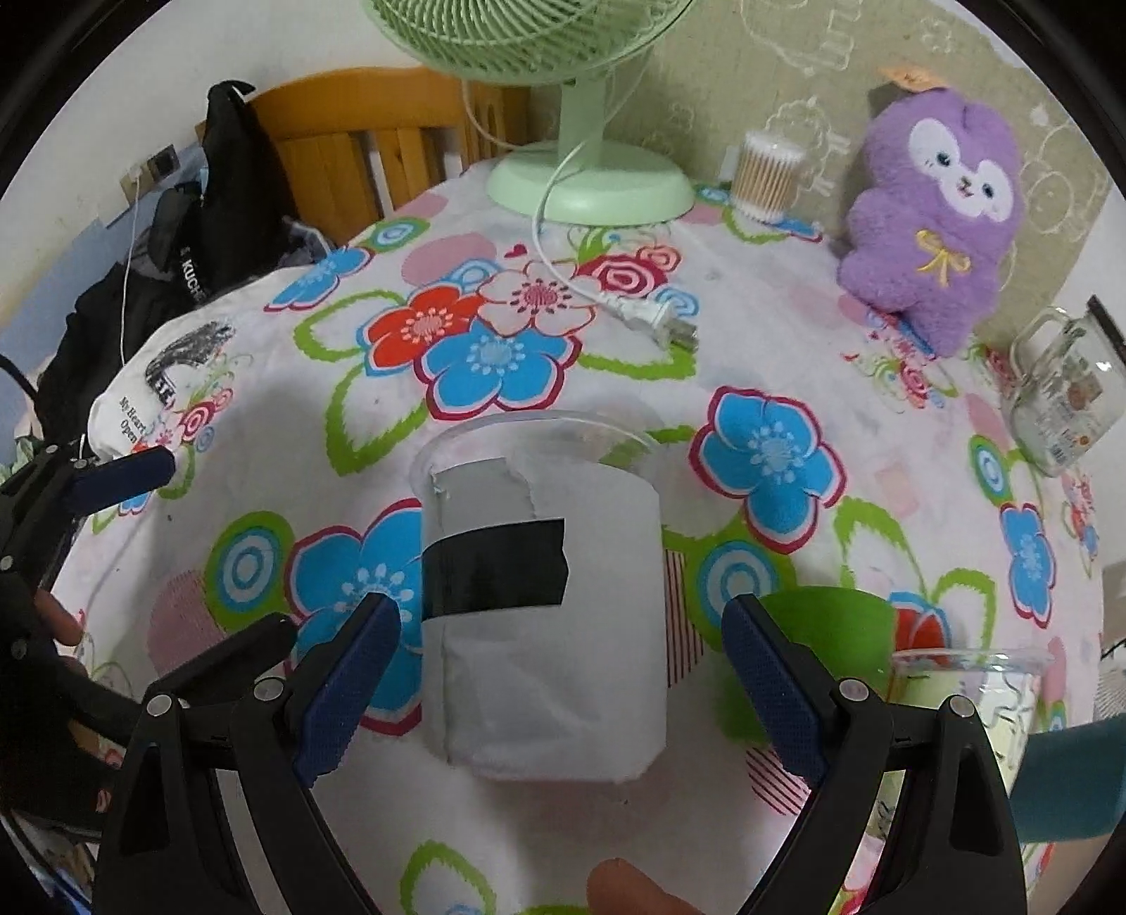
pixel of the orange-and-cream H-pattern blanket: not in frame
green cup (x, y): column 830, row 616
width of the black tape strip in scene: 1.7 cm
